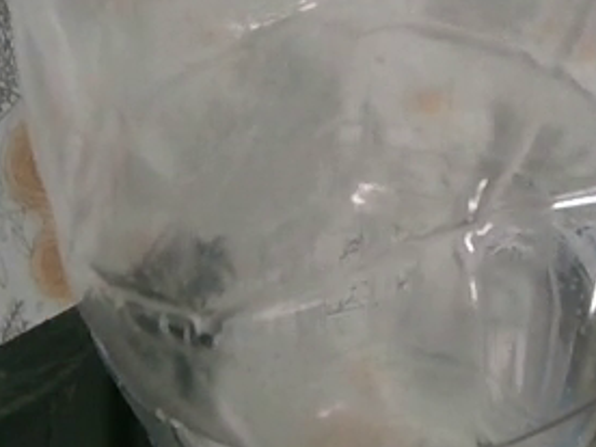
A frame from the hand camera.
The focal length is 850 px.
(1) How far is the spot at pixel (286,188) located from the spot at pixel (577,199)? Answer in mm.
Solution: roughly 113 millimetres
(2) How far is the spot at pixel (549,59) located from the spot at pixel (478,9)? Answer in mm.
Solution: roughly 32 millimetres
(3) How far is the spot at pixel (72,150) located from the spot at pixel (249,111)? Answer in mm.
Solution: roughly 78 millimetres
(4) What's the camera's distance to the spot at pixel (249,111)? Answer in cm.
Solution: Depth: 34.0 centimetres.
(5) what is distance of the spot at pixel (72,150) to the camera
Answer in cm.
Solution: Depth: 36.0 centimetres.
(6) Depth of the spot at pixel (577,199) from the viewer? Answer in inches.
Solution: I'd say 12.0 inches.
